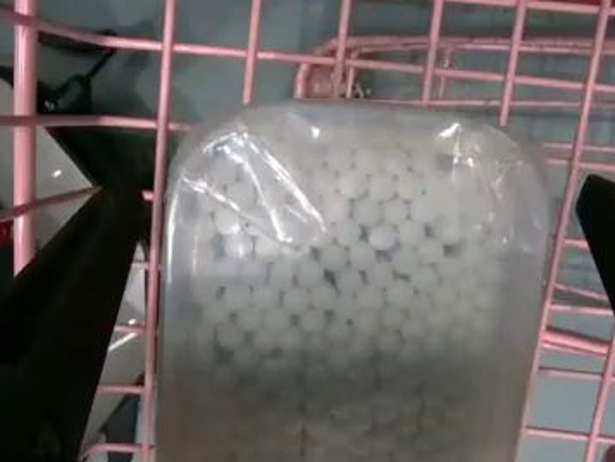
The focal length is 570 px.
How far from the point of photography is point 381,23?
0.73 metres

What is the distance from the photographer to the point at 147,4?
0.76 meters

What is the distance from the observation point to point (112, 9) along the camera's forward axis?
76.8 cm

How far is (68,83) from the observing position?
0.65 m

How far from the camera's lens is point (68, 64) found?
0.74 m

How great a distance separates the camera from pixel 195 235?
111 mm

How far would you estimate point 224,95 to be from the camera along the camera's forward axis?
0.80m

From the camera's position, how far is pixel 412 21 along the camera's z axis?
0.72 m

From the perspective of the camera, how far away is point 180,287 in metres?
0.11
